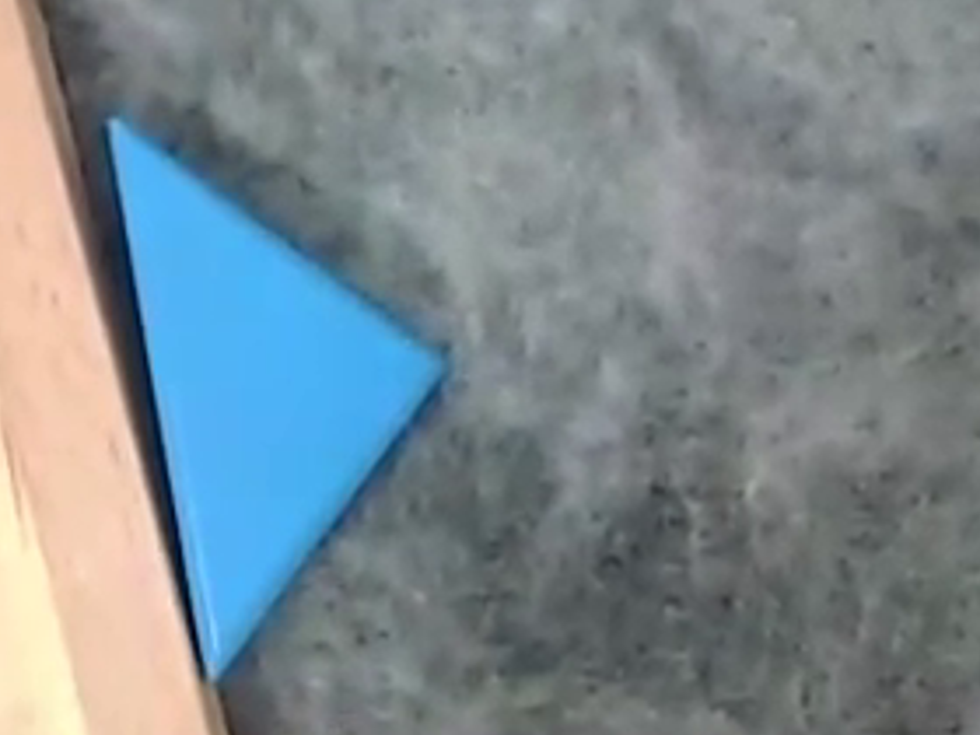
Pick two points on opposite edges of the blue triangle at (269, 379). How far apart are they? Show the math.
Real span ~ 2.5 cm
Opposite edges: (156, 400), (436, 350)
Span in the image = sqrt((436 - 156)**2 + (400 - 350)**2) = 284 px
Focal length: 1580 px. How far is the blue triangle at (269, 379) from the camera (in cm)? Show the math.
Distance = focal length * real span / span in the image = 1580 * 2.5 / 284 = 13.9 cm
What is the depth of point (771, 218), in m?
0.144
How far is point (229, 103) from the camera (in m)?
0.141
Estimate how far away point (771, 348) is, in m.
0.145
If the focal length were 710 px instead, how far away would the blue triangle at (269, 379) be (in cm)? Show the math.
Distance = focal length * real span / span in the image = 710 * 2.5 / 284 = 6.2 cm
